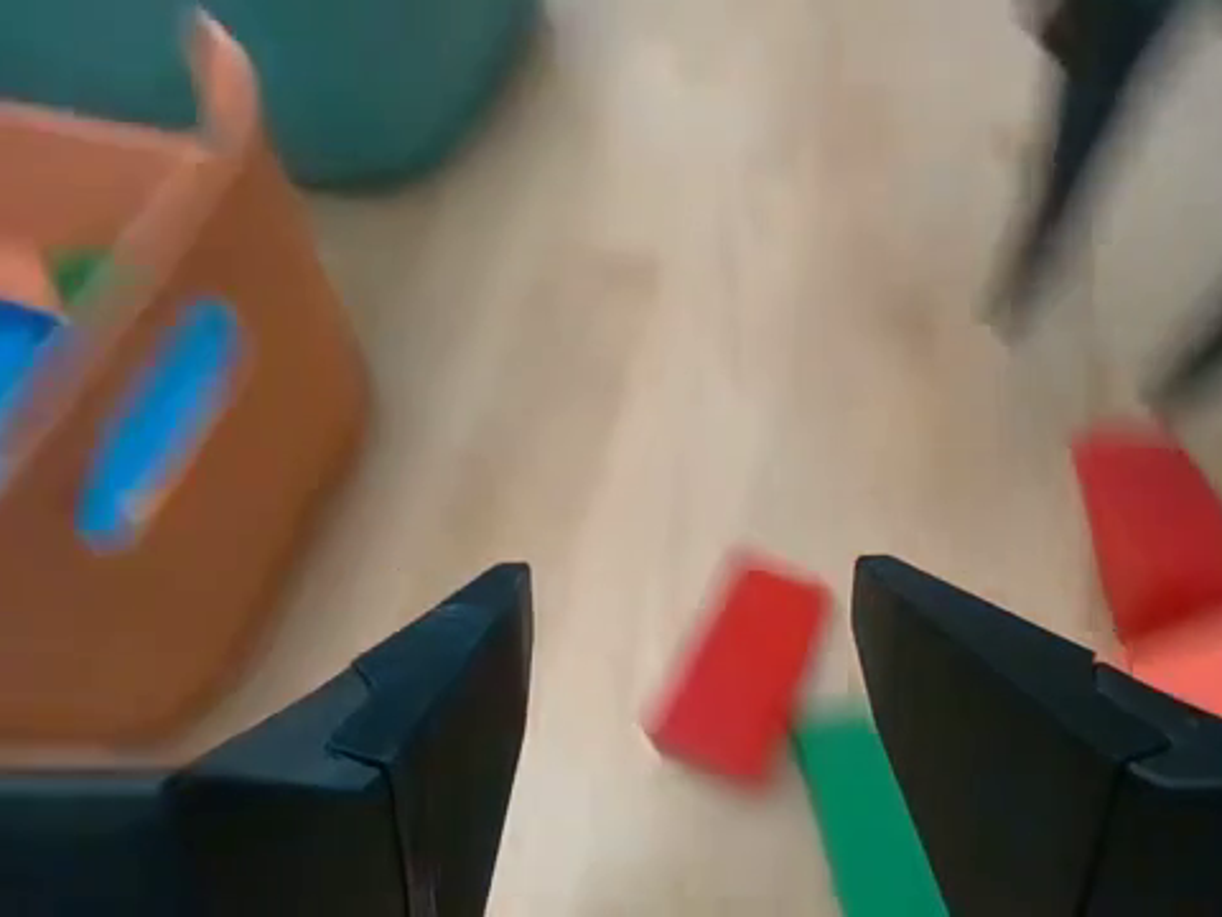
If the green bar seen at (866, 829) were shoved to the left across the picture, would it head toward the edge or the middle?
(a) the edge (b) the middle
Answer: b
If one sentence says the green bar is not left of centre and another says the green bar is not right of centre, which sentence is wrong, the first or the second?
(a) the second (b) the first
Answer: a
